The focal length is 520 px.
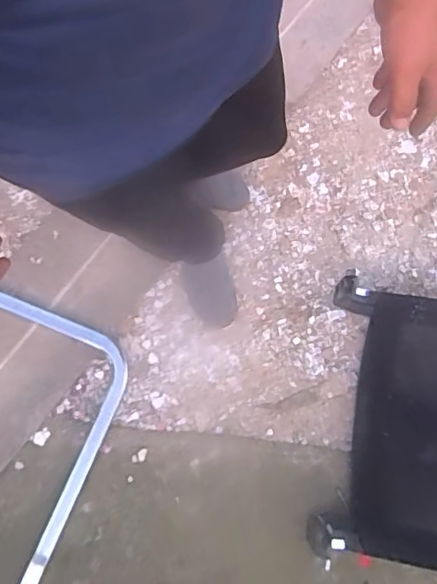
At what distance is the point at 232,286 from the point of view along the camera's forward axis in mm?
1175

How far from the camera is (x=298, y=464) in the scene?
1.114 metres

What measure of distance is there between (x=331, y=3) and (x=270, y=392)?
96.8cm

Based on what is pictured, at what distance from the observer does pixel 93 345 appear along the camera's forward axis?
119.0 centimetres

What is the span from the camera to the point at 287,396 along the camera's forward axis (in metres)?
1.137

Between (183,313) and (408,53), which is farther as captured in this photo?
(183,313)

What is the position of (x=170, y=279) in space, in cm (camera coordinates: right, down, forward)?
(-9.6, -4.3, 119.6)

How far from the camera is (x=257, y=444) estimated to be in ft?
3.708

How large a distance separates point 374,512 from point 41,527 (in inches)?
24.53

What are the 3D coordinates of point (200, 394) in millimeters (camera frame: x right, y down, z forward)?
(-24, 192, 1157)

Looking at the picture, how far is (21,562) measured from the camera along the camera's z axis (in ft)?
3.701

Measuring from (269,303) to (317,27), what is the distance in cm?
71.4

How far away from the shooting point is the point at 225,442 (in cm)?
113.9

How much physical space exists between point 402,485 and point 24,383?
775 mm

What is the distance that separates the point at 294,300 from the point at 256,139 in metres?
0.487

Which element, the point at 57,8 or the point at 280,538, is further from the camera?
the point at 280,538

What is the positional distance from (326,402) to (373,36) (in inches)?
35.42

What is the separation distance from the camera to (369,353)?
44.50 inches

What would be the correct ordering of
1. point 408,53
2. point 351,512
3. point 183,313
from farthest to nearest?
point 183,313 → point 351,512 → point 408,53

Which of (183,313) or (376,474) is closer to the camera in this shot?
(376,474)

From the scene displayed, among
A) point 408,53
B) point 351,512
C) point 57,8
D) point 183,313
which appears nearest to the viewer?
point 57,8

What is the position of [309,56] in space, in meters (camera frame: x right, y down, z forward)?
(0.236, -0.605, 1.228)

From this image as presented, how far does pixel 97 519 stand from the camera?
1.132m
